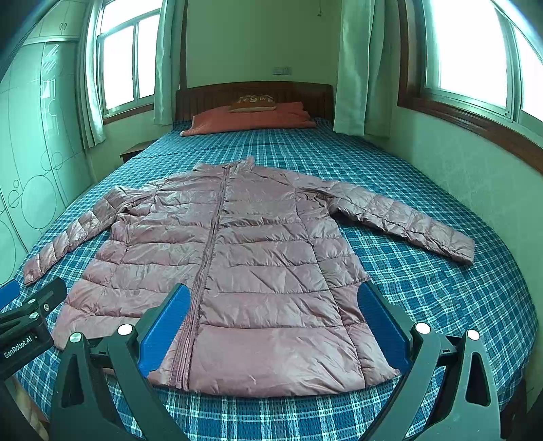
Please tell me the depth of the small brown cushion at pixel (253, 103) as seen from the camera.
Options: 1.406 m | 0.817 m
1.406 m
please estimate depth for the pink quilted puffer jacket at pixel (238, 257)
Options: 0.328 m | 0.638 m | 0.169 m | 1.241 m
0.328 m
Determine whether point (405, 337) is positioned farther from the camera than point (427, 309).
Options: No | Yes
No
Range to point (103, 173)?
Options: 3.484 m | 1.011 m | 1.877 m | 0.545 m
1.877 m
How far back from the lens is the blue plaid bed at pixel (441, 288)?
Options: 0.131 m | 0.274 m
0.274 m
